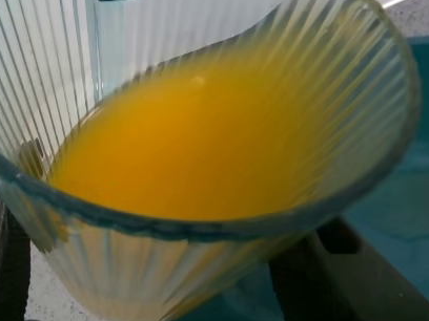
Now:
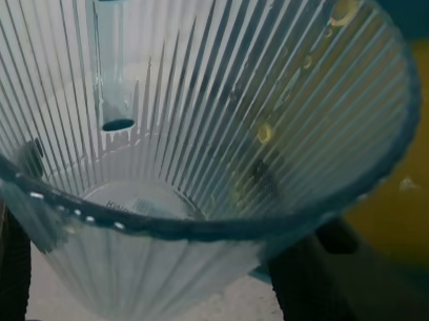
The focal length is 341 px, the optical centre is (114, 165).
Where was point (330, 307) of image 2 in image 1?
on the gripper
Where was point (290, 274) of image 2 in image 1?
on the gripper
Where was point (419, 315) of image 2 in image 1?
on the gripper
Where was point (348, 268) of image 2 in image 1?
on the gripper
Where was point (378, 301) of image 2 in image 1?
on the gripper
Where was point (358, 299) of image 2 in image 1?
on the gripper
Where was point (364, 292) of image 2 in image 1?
on the gripper
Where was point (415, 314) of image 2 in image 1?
on the gripper
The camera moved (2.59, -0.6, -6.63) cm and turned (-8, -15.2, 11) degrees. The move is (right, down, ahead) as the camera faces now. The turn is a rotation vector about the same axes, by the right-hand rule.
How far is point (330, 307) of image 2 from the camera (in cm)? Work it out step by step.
In image 1: it moves with the camera, so can't triangulate
Depth by eye ≈ 7.3 cm
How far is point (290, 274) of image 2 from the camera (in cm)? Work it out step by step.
In image 1: it moves with the camera, so can't triangulate
Depth by eye ≈ 8.9 cm
